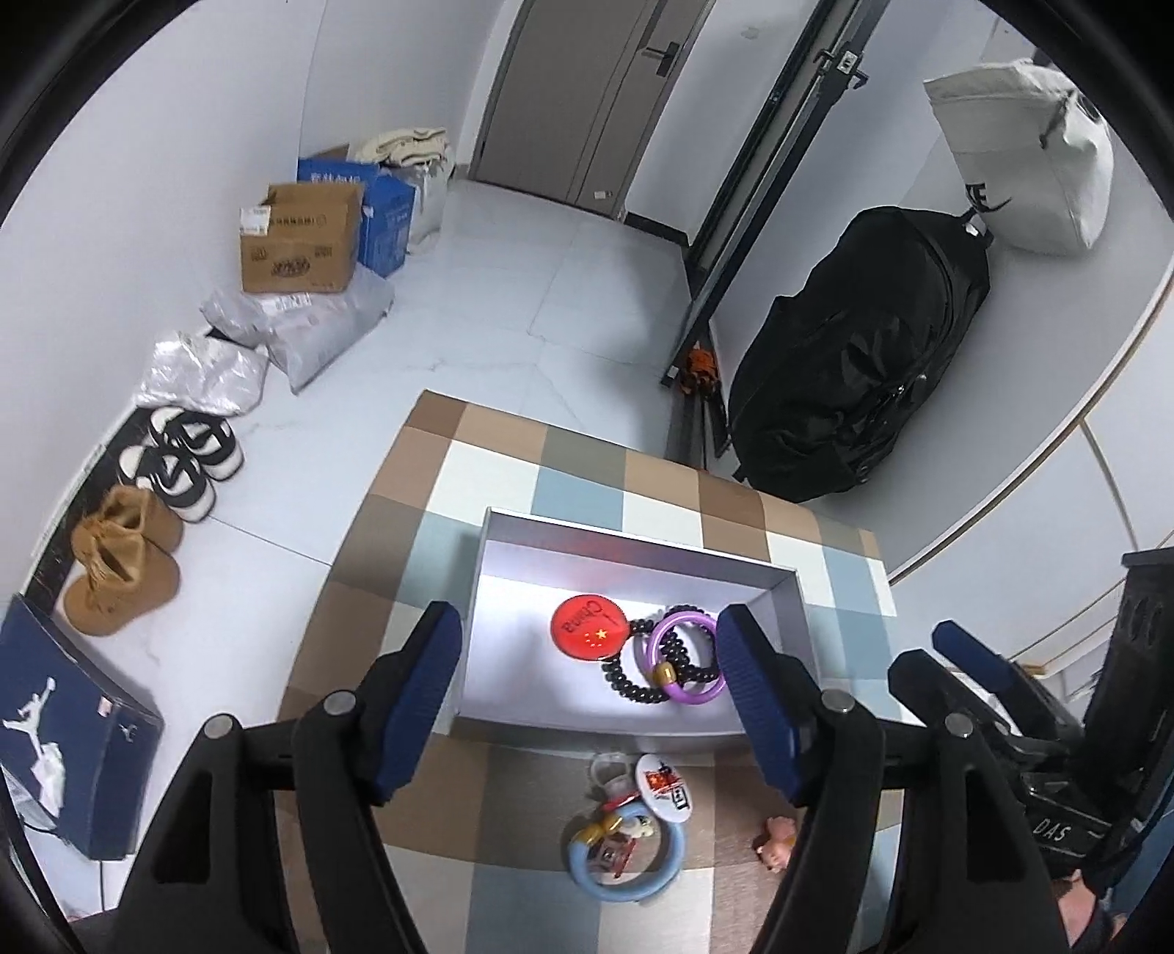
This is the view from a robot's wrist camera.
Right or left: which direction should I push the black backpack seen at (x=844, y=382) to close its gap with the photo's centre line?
left
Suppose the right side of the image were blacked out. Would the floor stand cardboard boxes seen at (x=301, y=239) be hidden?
no
